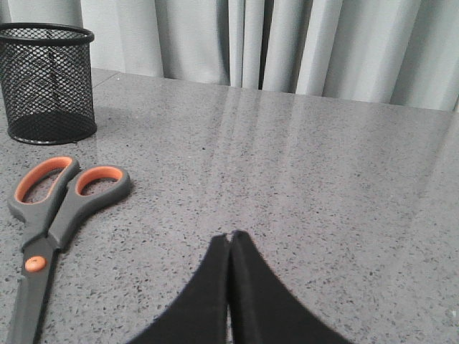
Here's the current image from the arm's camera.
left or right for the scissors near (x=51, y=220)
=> Left!
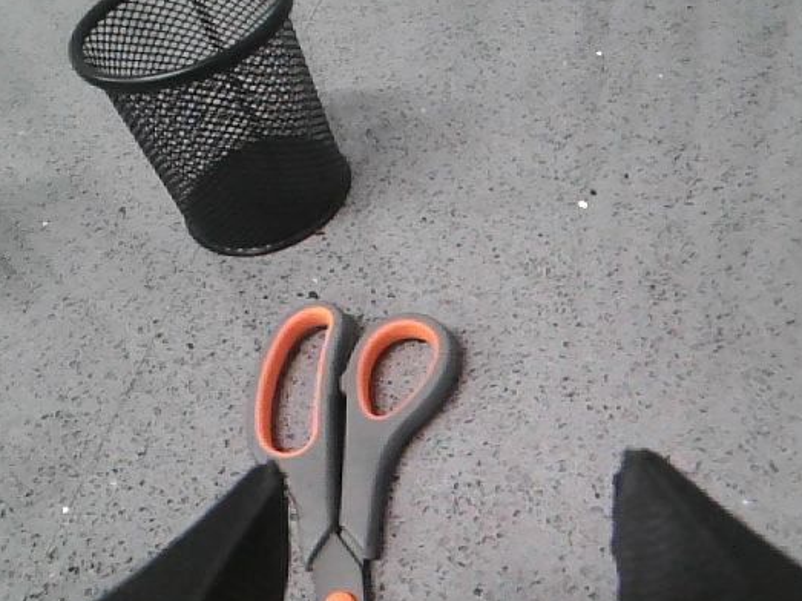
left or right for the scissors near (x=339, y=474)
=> Left!
